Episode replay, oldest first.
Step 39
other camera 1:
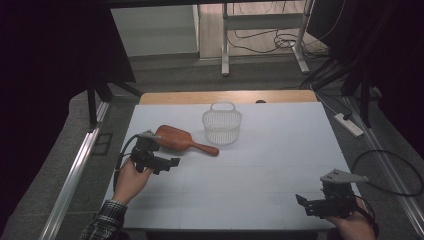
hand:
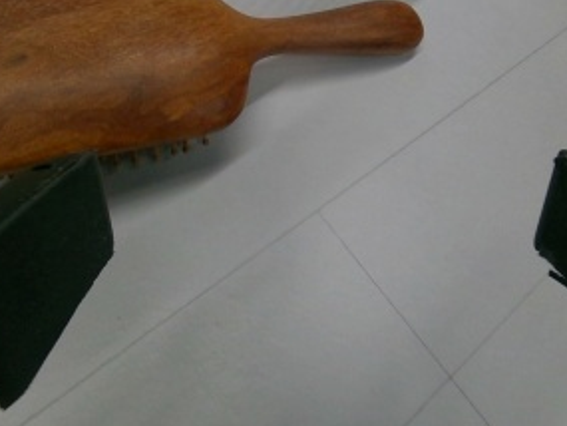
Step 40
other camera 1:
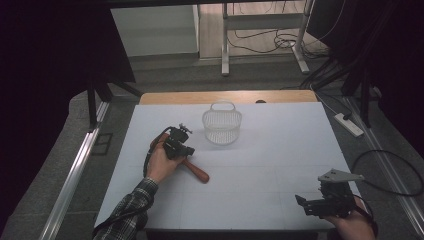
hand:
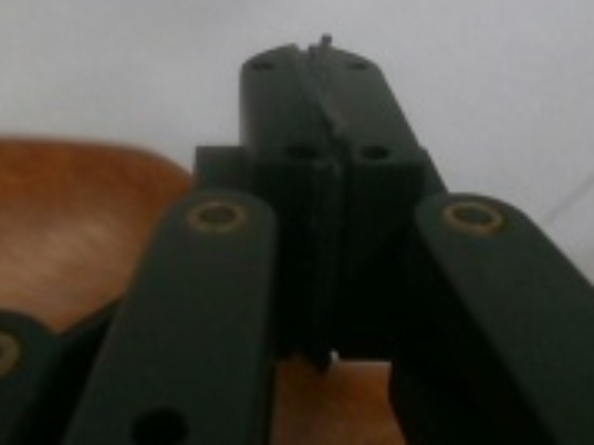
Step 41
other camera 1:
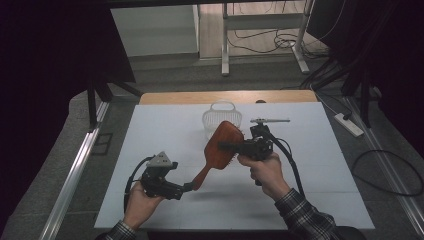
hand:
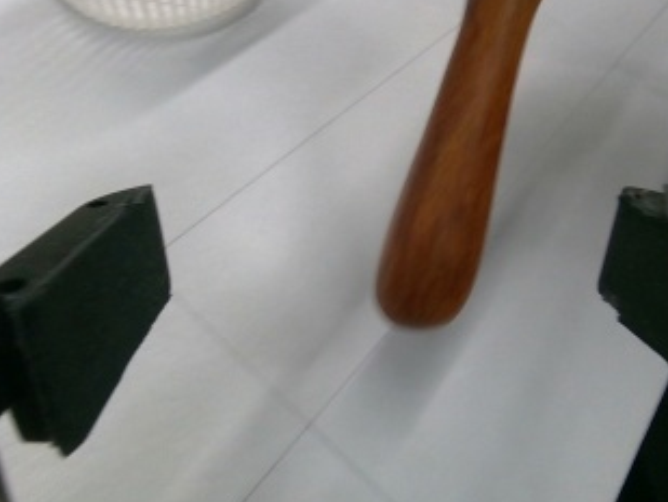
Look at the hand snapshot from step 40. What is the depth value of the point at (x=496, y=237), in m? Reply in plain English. About 0.080 meters.
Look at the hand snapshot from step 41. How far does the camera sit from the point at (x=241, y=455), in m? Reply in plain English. Looks like 0.166 meters.
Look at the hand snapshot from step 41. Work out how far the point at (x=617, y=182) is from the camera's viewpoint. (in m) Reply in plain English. 0.252 meters or so.
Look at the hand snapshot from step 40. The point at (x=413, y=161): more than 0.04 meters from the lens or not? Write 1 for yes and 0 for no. 1
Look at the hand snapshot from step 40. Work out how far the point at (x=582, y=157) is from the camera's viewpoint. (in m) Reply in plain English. The camera is 0.141 meters from the point at (x=582, y=157).
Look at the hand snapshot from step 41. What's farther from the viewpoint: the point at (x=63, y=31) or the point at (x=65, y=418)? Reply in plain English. The point at (x=63, y=31) lies farther out.
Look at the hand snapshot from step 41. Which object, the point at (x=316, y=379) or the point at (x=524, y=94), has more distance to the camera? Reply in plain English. My answer is the point at (x=524, y=94).
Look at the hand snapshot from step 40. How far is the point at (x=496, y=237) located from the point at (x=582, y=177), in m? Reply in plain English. Close to 0.070 meters.
